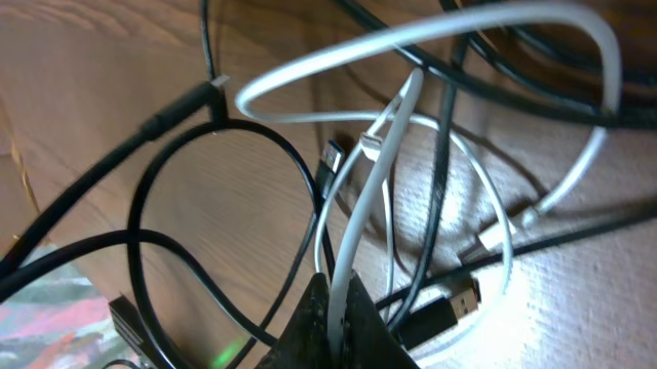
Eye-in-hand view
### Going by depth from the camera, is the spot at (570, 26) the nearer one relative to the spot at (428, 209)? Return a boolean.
True

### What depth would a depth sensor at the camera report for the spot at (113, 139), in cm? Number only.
34.5

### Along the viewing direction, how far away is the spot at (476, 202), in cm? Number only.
14.2

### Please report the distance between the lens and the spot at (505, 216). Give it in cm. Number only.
13.0

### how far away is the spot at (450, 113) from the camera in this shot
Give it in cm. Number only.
13.2

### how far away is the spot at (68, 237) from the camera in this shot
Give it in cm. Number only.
59.1

